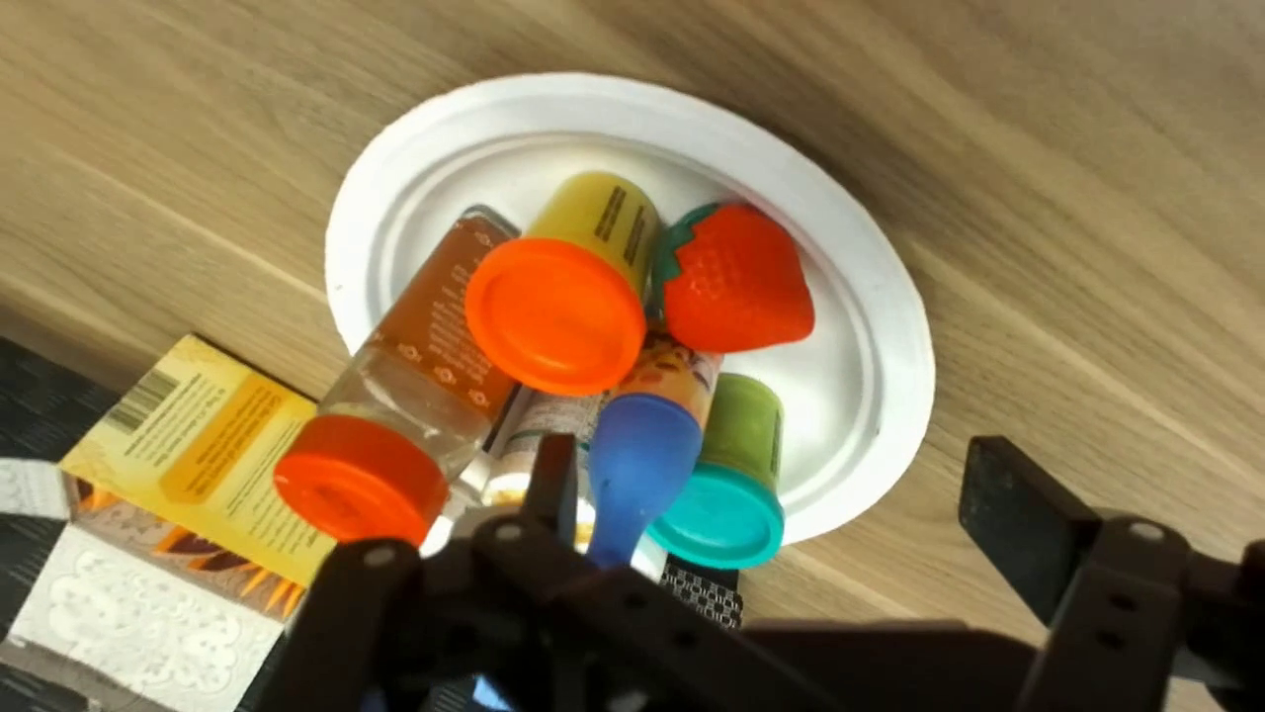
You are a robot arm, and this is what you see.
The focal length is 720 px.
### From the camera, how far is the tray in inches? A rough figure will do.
8

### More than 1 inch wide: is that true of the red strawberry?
Yes.

